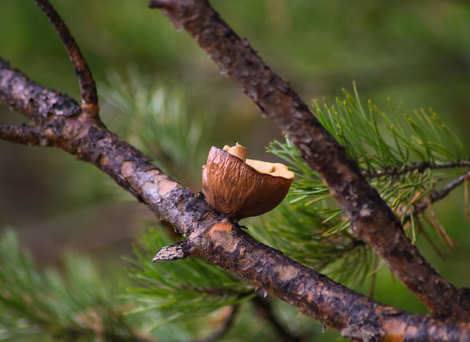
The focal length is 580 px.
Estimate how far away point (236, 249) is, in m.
0.320
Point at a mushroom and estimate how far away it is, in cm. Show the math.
Location: (243, 182)
Opposite edges: (202, 174), (286, 192)
Span in pixels = √((286 - 202)² + (192 - 174)²) = 86 px
True span ≈ 4.9 cm
Depth = focal length · true span / span in pixels = 580 · 4.9 / 86 = 33.0 cm
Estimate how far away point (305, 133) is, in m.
0.280
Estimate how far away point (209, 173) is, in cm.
33.9
